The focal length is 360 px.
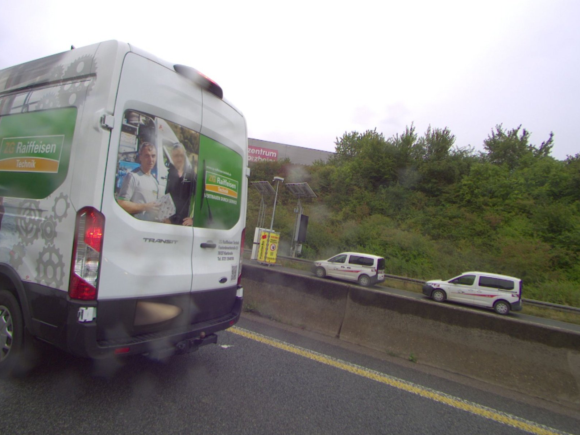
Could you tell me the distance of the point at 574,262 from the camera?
75.9 ft

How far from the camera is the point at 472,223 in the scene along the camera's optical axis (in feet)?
96.2

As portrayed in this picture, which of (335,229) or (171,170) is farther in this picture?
(335,229)

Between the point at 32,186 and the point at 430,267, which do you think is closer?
the point at 32,186

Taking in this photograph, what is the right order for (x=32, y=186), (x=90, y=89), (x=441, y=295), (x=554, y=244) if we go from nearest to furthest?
(x=90, y=89), (x=32, y=186), (x=441, y=295), (x=554, y=244)

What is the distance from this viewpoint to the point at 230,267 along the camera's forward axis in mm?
3478

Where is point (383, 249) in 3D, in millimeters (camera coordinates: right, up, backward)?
(7184, -2392, -27878)

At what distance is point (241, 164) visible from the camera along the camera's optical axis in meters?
3.67

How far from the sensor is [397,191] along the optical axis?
34226mm

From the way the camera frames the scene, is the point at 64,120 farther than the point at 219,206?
No

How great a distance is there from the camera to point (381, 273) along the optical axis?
68.0ft

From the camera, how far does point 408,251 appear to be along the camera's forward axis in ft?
87.7

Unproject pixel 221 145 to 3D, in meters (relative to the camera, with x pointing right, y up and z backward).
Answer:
(-0.65, 0.65, -3.34)

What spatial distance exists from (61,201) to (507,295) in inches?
767

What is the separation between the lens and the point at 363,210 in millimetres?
33877

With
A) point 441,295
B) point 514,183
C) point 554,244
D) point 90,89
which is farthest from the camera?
point 514,183

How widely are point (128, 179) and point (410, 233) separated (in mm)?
28158

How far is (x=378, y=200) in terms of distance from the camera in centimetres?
3463

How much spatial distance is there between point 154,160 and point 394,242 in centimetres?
2663

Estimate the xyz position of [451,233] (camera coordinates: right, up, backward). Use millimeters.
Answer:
(12909, -1295, -29464)

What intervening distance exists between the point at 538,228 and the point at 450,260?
242 inches

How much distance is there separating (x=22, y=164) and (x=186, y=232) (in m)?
1.46

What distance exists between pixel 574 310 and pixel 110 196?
23.0 meters
